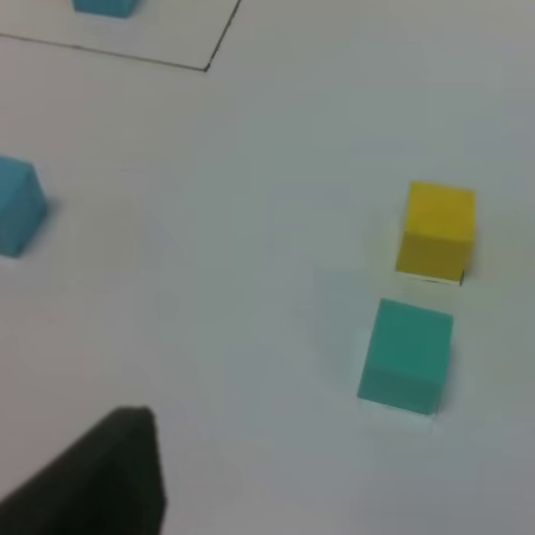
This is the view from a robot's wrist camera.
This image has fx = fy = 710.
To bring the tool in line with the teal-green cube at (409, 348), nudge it right.
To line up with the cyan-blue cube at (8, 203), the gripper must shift left.
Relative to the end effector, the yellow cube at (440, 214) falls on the right.
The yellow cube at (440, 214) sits 415 mm from the camera.
